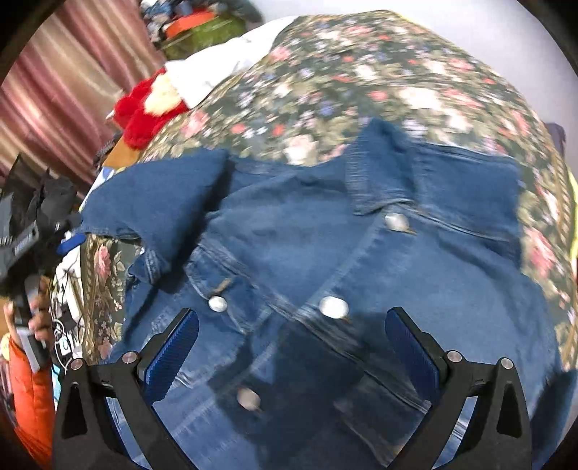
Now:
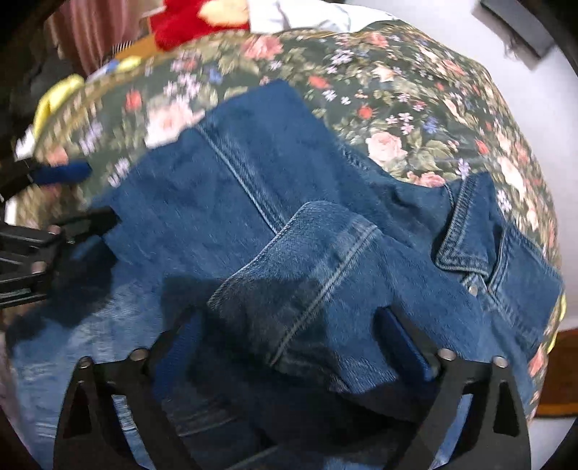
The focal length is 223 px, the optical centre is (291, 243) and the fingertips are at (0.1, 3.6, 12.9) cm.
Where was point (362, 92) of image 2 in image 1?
[272, 115]
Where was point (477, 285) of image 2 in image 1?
[402, 213]
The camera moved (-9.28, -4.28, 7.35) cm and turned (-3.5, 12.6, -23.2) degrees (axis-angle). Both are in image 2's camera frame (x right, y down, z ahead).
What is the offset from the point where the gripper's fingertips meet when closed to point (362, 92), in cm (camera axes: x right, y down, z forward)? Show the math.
Match in image 1: (272, 115)
Lens distortion: too large to triangulate
Depth: about 20.9 cm
Right of the camera: about 8.5 cm
Down from the camera: about -17.9 cm
From the fingertips = (right, down, depth) - fingertips = (8.5, -17.9, 20.9) - (0.1, 3.6, 12.9) = (8.4, -21.5, 8.0) cm
If I closed now, would that point be between the fingertips? no
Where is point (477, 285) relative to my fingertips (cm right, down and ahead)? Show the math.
Match in image 1: (402, 213)
Lens distortion: too large to triangulate
Depth: about 13.8 cm
Right of the camera: about 16.0 cm
Down from the camera: about 3.6 cm
From the fingertips = (right, down, depth) - fingertips = (16.0, 3.6, 13.8) - (0.1, 3.6, 12.9) = (15.9, 0.0, 0.9) cm
If I closed now, would that point be between the fingertips? no
